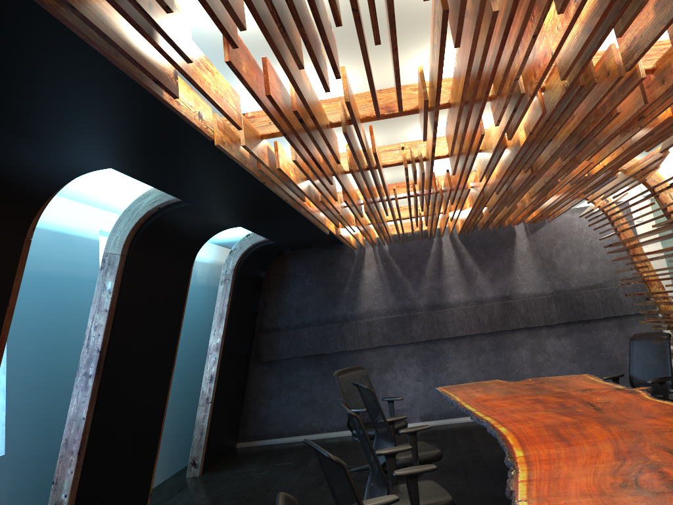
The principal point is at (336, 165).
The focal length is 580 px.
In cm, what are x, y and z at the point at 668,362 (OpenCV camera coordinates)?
(350, 207, 608)

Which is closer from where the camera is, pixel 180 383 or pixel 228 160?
pixel 228 160

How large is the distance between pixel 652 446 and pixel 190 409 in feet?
23.9

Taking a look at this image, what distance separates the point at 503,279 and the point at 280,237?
3883mm

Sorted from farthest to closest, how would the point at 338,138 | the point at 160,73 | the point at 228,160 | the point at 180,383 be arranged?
the point at 180,383 → the point at 338,138 → the point at 228,160 → the point at 160,73

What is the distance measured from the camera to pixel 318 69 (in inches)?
101

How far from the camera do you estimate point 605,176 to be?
6214mm

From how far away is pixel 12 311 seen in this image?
3.96 meters

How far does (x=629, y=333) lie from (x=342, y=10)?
8.09 meters

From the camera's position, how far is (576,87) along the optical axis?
335 centimetres

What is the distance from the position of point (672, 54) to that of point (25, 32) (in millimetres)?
3431

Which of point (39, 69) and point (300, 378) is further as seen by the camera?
point (300, 378)

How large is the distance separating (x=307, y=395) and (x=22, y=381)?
506 cm

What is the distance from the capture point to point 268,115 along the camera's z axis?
3067mm

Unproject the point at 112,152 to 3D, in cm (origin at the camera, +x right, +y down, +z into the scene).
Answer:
(-144, -8, 371)

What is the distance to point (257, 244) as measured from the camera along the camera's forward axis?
28.4ft

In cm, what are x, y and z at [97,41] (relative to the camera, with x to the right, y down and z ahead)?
(-89, -47, 215)

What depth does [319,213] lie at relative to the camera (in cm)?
661

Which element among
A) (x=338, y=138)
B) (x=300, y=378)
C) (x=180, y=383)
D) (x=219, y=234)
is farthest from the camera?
(x=219, y=234)

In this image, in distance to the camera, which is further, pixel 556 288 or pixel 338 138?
pixel 556 288

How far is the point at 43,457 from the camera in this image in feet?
18.3

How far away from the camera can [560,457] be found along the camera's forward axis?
3578mm

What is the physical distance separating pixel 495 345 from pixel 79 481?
21.1ft
